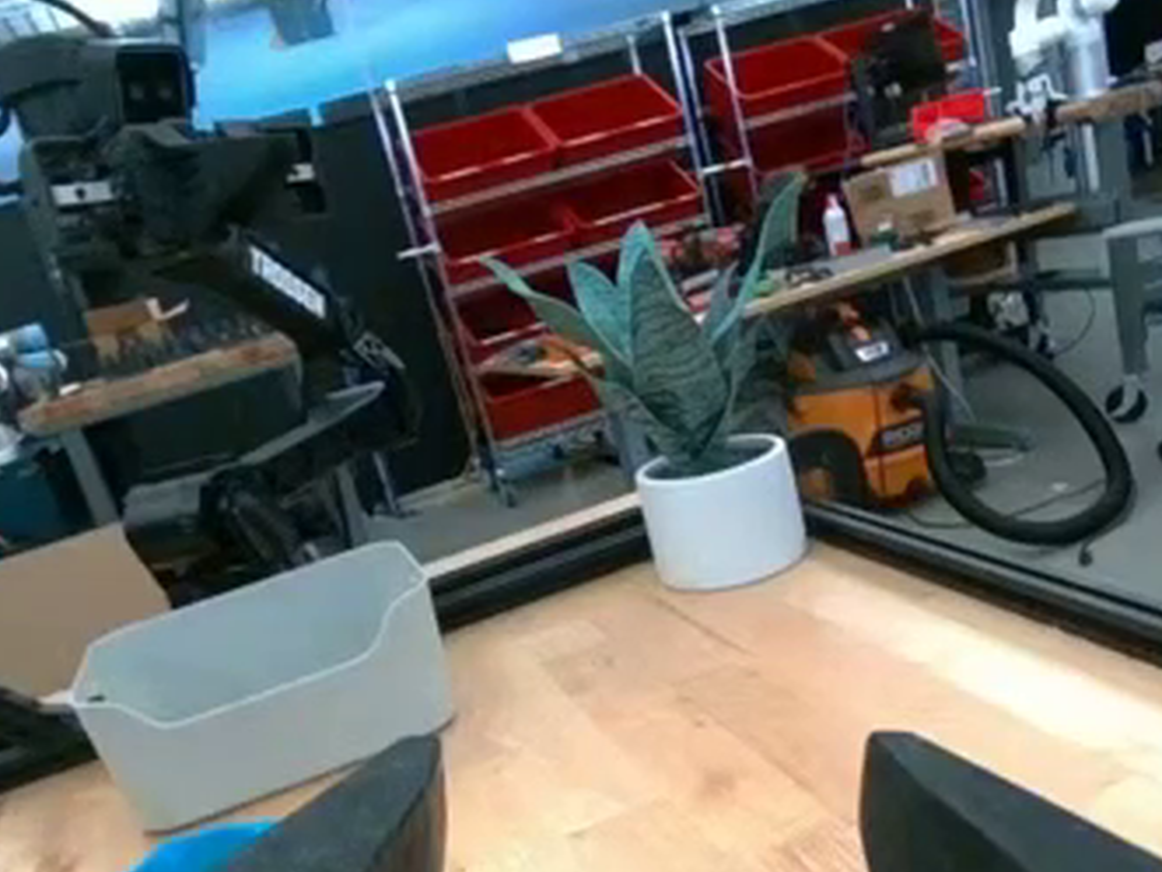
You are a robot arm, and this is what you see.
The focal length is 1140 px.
[request] hey, quick one: which side does the basket seen at 243,653 need to scoot toward to be centred horizontally in the picture?
[reply] right
[request] Is the basket seen at 243,653 thinner than 80 millimetres in width?
[reply] nope
